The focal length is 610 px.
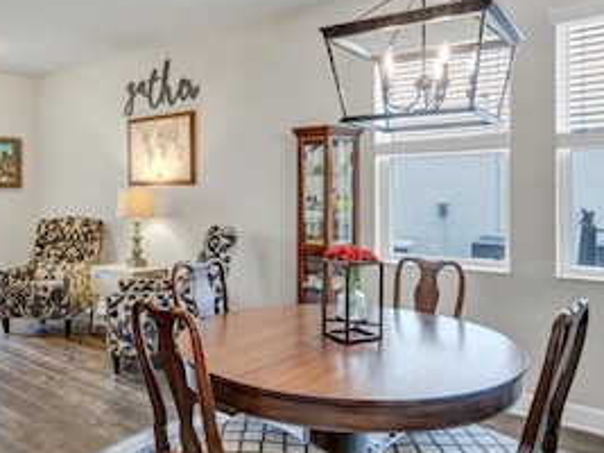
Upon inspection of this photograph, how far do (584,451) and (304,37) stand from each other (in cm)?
314

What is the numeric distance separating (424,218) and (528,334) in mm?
936

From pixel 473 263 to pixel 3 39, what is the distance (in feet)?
14.3

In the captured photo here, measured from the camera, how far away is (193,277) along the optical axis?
10.3 feet

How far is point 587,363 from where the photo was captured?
3.59 m

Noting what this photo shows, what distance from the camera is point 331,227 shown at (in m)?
4.24

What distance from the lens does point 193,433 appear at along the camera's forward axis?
1.89 meters

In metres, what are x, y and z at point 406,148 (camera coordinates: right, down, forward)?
(0.66, -0.53, 4.17)

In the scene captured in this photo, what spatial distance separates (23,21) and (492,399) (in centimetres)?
446

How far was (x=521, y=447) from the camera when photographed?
6.35 feet

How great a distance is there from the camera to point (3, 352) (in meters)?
4.69

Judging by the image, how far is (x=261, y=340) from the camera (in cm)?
239

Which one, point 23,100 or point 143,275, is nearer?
point 143,275

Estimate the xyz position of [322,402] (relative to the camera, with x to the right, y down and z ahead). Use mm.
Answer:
(44, 494, 1783)

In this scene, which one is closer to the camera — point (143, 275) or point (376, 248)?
point (376, 248)

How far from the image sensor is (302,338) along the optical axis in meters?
2.44

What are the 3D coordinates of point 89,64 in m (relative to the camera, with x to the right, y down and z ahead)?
(-2.27, -1.72, 6.19)

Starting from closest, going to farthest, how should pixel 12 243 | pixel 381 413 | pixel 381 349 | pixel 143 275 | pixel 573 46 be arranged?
pixel 381 413 → pixel 381 349 → pixel 573 46 → pixel 143 275 → pixel 12 243

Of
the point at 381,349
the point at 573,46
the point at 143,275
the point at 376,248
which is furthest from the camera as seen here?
the point at 143,275

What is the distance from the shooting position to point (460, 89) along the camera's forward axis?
134 inches

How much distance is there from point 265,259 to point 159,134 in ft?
5.55

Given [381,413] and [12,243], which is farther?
[12,243]

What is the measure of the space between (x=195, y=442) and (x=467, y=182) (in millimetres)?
2682
